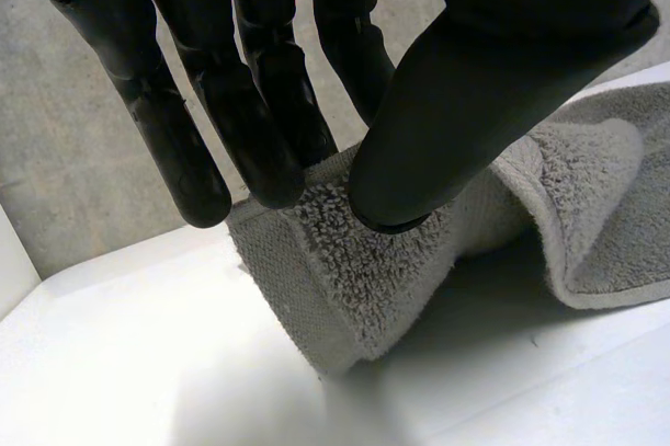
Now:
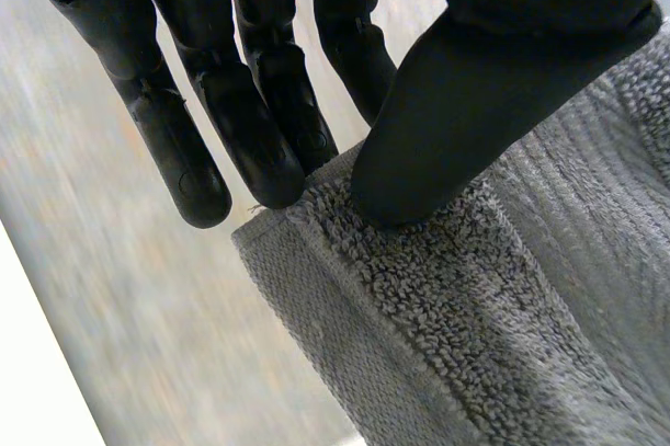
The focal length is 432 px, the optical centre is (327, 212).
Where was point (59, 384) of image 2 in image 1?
out of view
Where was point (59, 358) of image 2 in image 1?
out of view
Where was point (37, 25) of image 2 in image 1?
out of view
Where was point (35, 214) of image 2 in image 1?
out of view
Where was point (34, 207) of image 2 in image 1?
out of view
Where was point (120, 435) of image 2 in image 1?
out of view
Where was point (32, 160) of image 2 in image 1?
out of view
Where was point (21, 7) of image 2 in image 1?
out of view
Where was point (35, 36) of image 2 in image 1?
out of view
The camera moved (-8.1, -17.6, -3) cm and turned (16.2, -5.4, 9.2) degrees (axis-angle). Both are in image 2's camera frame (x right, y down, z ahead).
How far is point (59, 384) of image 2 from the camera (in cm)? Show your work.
Same point in image 1: out of view, so can't triangulate
Estimated depth: about 62.3 cm
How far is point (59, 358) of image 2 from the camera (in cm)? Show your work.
Same point in image 1: out of view, so can't triangulate
Estimated depth: about 63.0 cm
